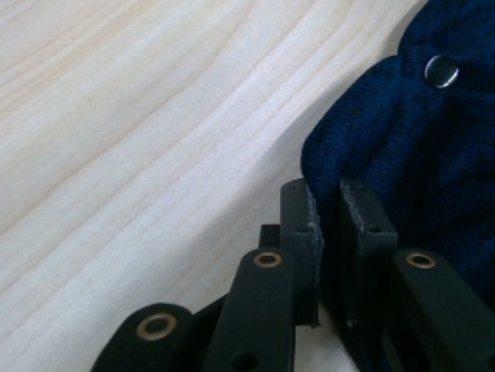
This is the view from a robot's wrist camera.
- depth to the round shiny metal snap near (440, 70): 12 centimetres.
